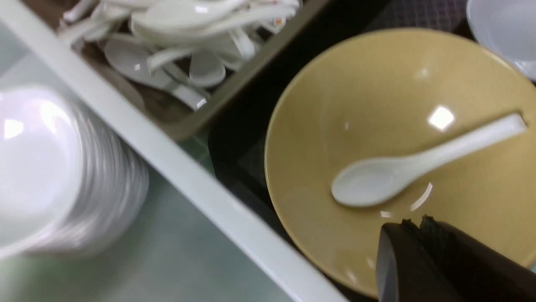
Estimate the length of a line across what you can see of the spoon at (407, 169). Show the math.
Real span ≈ 15.0 cm
Edge pixels: (332, 193), (505, 140)
Span in pixels = √((505 - 332)² + (193 - 140)²) = 181 px
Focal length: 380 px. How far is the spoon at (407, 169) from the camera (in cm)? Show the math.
Distance = focal length · real span / span in pixels = 380 · 15.0 / 181 = 31.5 cm
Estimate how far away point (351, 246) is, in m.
0.32
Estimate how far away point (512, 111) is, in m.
0.31
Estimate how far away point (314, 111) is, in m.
0.35
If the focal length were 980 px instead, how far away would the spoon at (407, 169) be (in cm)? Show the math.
Distance = focal length · real span / span in pixels = 980 · 15.0 / 181 = 81.2 cm
